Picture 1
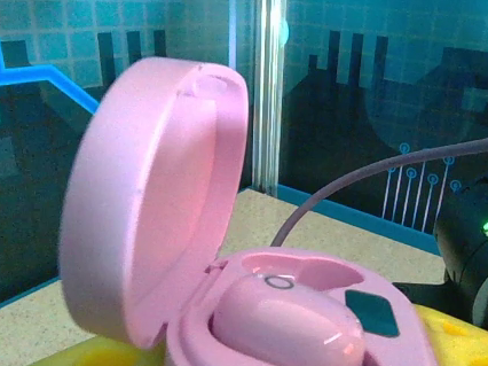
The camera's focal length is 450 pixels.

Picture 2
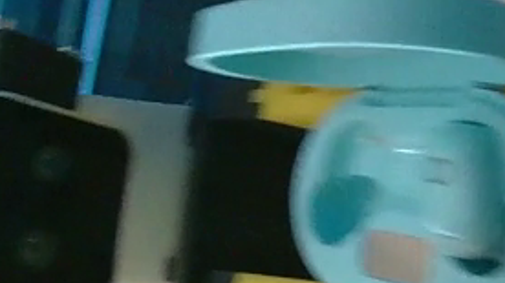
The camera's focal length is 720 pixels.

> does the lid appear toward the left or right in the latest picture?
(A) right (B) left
A
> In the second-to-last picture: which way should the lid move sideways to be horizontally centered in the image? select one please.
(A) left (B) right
B
